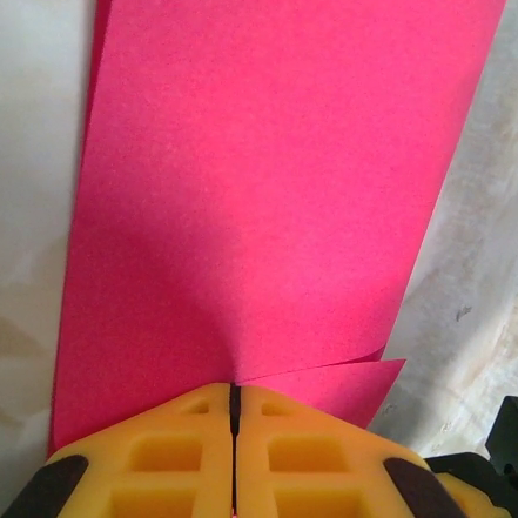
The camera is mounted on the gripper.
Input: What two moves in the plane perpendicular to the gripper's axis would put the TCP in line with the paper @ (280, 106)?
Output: Right: 0.7 cm and up: 5.9 cm.
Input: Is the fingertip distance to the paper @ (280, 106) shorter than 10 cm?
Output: Yes.
